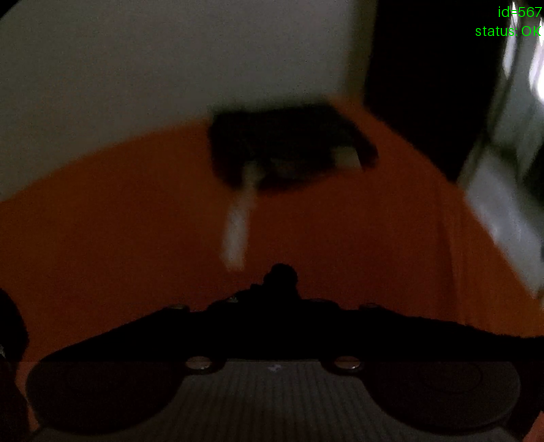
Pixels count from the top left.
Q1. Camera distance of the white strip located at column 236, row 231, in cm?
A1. I'd say 38.1 centimetres.

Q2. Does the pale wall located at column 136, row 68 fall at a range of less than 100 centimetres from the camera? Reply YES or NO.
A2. YES.

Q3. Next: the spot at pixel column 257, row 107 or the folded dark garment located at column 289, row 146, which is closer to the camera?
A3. It's the folded dark garment located at column 289, row 146.

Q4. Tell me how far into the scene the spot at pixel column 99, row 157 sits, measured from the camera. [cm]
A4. It's roughly 48.2 centimetres from the lens.

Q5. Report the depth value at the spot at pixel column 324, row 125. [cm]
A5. About 54.6 centimetres.

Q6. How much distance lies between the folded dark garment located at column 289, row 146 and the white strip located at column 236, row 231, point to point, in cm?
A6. approx 21.7 centimetres

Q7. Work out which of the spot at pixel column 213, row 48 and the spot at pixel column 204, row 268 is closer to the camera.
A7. The spot at pixel column 204, row 268 is closer.

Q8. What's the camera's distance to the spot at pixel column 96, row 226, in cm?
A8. I'd estimate 37.5 centimetres.

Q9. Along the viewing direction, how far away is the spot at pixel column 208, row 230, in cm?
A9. The spot at pixel column 208, row 230 sits about 38.3 centimetres away.

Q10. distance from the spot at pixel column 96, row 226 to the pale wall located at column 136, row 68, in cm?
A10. Straight line: 52.3 centimetres.

